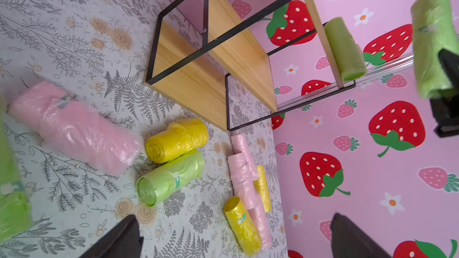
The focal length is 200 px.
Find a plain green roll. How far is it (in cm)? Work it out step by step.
Position in the image: (346, 50)
Edge pixels: (335, 18), (356, 78)
Size in pixels = sqrt((356 - 335)**2 + (78 - 18)**2) = 64 px
True size ~ 13.7 cm
Distance from the camera = focal length * true size / size in pixels = 200 * 13.7 / 64 = 42.8 cm
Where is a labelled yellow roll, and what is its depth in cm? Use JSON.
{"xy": [261, 186], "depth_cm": 61.1}
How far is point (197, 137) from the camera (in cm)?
44.2
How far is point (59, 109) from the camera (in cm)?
24.6
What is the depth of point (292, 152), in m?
0.919
